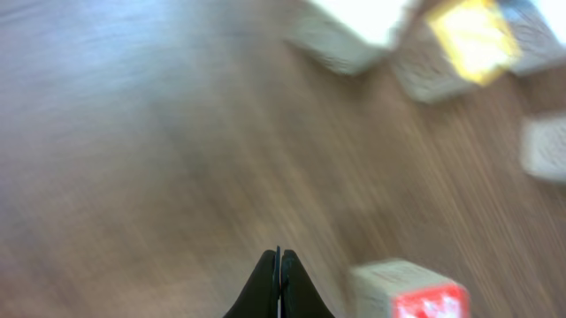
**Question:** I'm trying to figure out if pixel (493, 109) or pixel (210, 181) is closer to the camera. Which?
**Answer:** Pixel (210, 181)

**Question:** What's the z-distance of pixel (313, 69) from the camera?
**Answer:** 12.9 centimeters

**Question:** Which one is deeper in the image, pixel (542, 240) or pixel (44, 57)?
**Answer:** Pixel (542, 240)

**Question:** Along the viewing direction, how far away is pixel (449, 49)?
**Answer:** 11.3 centimeters

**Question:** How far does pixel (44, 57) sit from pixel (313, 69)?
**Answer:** 10.2 centimeters

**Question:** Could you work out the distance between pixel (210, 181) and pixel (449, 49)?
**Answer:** 10.9 centimeters

